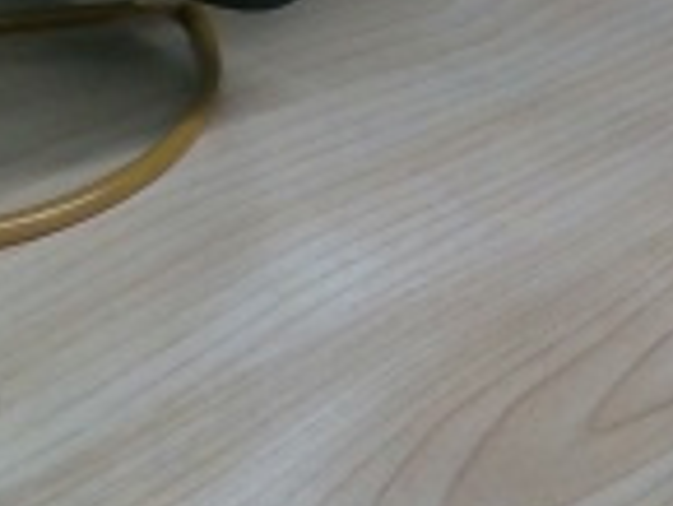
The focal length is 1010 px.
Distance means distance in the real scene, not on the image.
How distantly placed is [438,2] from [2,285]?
17.1 centimetres

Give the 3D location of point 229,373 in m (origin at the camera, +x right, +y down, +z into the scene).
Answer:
(-0.019, 0.021, 0.177)

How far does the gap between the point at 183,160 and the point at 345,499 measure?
94 millimetres

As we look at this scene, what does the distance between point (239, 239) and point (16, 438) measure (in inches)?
2.57

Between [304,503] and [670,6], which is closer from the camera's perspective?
[304,503]

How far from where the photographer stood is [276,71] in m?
0.260

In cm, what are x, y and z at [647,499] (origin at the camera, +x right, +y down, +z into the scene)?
(5.3, 4.2, 17.2)

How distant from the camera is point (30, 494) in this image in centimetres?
15.1

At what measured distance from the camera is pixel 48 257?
19.3 cm

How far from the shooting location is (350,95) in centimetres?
25.6

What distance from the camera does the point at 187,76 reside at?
0.249m

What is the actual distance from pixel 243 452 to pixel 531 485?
4.9 cm

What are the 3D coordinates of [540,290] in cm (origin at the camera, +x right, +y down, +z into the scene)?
(4.2, 0.8, 21.0)

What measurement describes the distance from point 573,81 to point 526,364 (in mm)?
116

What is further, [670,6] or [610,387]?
[670,6]

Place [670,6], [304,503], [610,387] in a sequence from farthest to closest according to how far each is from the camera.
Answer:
[670,6]
[610,387]
[304,503]

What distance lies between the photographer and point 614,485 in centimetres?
17.3

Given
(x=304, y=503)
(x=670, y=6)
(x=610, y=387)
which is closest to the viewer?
(x=304, y=503)

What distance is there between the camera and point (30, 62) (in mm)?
243

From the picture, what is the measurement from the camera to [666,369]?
0.197 metres

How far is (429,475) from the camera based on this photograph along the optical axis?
0.167 m

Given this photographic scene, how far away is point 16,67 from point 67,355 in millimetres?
96
